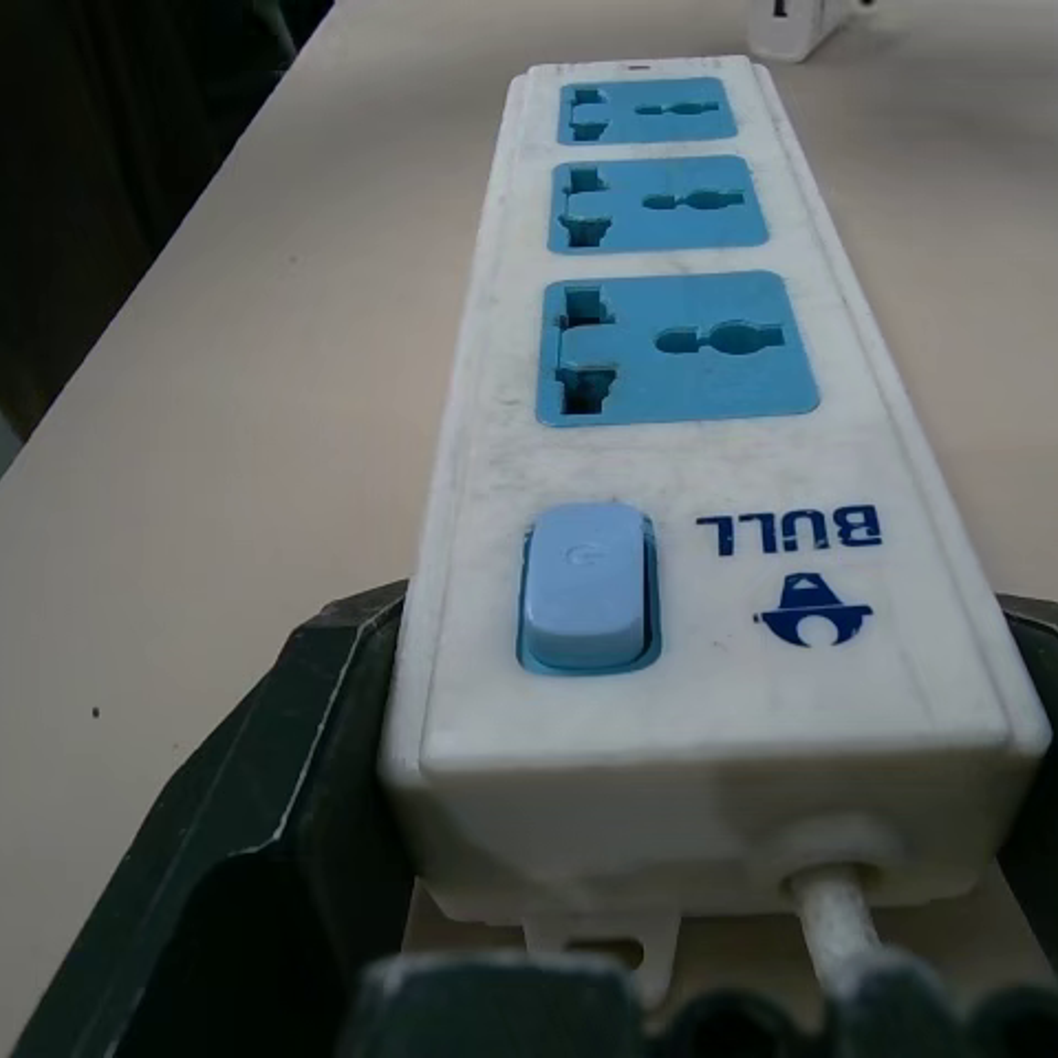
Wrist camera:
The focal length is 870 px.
**Would a gripper starting at the right edge of the image have less or more risk of hitting the power strip than one at the left edge?**
more

**If I flick the power strip sideways toward whichever left-or-right border of the image is closest, does it go right or left?**
right

